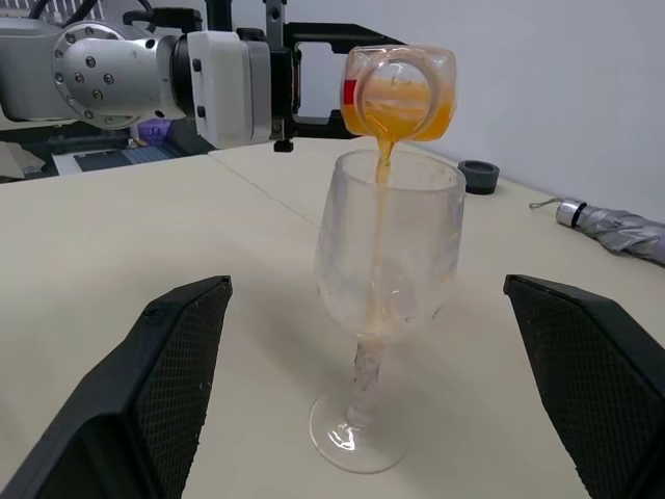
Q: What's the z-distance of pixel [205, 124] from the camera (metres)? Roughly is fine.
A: Looks like 0.23 metres.
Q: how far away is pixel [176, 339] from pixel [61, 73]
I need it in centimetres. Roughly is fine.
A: I get 24 centimetres.
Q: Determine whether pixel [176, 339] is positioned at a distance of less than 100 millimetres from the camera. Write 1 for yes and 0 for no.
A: 1
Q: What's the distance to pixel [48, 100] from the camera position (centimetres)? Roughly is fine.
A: Depth: 25 centimetres.
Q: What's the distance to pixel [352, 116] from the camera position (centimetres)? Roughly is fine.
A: I'd estimate 19 centimetres.
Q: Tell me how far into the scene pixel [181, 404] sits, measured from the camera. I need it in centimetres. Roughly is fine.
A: Somewhere near 7 centimetres.
